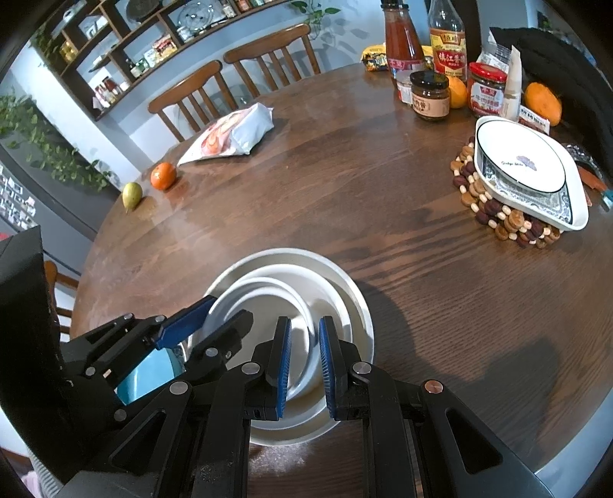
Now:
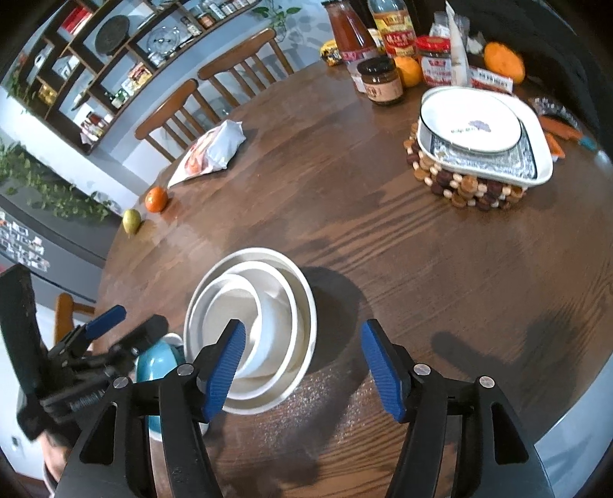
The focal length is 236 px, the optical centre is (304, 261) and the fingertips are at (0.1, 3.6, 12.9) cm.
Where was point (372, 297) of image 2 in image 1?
[414, 321]
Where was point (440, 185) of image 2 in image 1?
[486, 214]
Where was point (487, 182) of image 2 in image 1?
[532, 220]
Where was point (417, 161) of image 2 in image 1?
[465, 185]
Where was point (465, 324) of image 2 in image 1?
[499, 356]
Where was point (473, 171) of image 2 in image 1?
[522, 207]
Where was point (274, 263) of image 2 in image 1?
[318, 269]
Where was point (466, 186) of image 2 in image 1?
[514, 220]
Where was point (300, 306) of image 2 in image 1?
[351, 322]
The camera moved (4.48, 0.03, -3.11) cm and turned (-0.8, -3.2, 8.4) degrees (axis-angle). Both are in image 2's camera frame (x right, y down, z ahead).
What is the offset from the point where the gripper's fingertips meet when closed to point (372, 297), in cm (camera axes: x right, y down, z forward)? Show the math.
Match in image 1: (414, 321)
Lens distortion: too large to triangulate
Depth by eye ≈ 20.0 cm
Right of the camera ≈ 6.0 cm
Down from the camera ≈ 3.2 cm
Offset = (right, down, depth) - fingertips = (6.0, 3.2, 20.0) - (0.1, 3.6, 12.9) = (5.9, -0.4, 7.1) cm
Is that point where the fingertips would close? no
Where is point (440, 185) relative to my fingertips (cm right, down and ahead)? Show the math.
Match in image 1: (486, 214)
Lens distortion: too large to triangulate
Depth by eye ≈ 20.1 cm
Right of the camera ≈ 13.7 cm
Down from the camera ≈ -7.6 cm
Offset = (right, down, depth) - fingertips = (13.7, -7.6, 20.1) - (0.1, 3.6, 12.9) = (13.6, -11.2, 7.2) cm
Is that point where the fingertips would close? no
